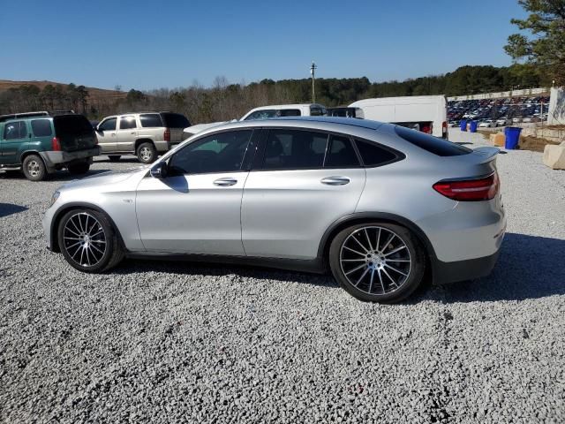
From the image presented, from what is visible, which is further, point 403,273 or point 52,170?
point 52,170

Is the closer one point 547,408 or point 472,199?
point 547,408

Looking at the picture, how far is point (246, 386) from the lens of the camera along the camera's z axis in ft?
8.82

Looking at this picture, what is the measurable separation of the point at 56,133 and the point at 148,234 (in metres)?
9.10

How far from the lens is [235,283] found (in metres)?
4.28

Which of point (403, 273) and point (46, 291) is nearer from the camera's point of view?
point (403, 273)

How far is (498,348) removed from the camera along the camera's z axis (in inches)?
118

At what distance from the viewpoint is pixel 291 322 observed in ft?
11.4

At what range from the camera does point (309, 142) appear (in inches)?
154

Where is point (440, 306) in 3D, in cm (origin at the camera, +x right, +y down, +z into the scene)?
(133, 80, 363)

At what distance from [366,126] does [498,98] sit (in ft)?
275

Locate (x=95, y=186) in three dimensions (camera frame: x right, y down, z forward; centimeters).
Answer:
(-197, -27, 457)

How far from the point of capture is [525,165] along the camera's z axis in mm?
13062

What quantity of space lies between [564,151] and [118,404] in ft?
42.0

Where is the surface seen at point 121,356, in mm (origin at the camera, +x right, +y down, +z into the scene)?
(-1138, 1020, 3055)

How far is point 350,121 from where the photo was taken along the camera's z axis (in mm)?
4238

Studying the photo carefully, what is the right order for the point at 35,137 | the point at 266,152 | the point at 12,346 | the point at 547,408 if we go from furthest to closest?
the point at 35,137 > the point at 266,152 > the point at 12,346 > the point at 547,408

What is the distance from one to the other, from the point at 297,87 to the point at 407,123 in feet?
171

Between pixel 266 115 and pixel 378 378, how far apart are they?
12485mm

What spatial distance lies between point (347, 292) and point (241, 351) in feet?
4.09

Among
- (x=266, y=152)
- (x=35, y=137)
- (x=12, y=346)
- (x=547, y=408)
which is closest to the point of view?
(x=547, y=408)

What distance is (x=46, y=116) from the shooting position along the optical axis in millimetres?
11922

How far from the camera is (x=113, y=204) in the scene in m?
4.42
